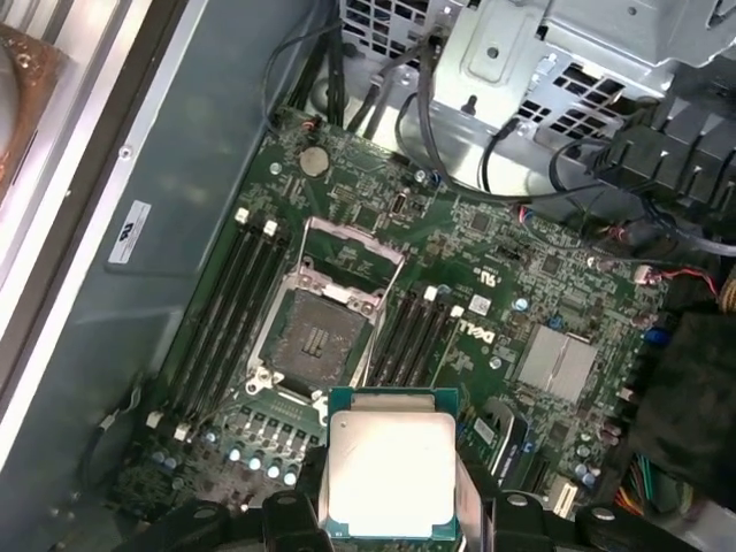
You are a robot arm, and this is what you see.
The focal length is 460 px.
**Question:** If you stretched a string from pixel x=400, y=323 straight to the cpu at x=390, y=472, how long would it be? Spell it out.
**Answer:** seventeen centimetres

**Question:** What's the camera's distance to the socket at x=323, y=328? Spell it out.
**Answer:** thirty-one centimetres

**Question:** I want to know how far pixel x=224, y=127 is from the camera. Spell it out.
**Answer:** twenty-five centimetres

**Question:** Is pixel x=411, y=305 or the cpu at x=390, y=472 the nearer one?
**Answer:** the cpu at x=390, y=472

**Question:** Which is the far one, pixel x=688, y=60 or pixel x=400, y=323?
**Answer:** pixel x=400, y=323

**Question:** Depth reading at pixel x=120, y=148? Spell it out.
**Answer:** seventeen centimetres

